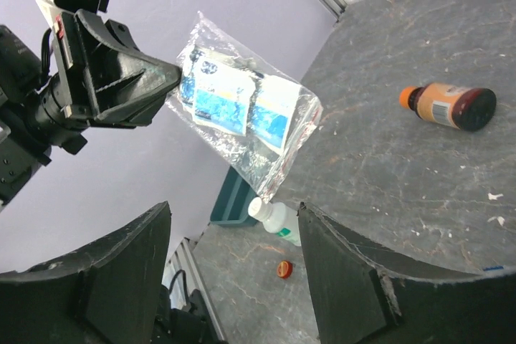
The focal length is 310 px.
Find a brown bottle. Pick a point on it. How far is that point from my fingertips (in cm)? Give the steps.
Where the fingertips would meet: at (233, 208), depth ~ 15.0 cm
Brown bottle: at (454, 107), depth ~ 31.7 cm
Ahead = object depth - fingertip depth = 31.7 - 15.0 = 16.7 cm
Right of the fingertips ~ 22.6 cm
Down from the fingertips ~ -8.5 cm
Total distance = sqrt(ahead**2 + right**2 + down**2) = sqrt(16.7**2 + 22.6**2 + (-8.5)**2) = 29.4 cm
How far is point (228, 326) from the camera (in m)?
0.503
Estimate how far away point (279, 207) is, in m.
0.430
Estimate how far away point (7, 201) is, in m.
0.343
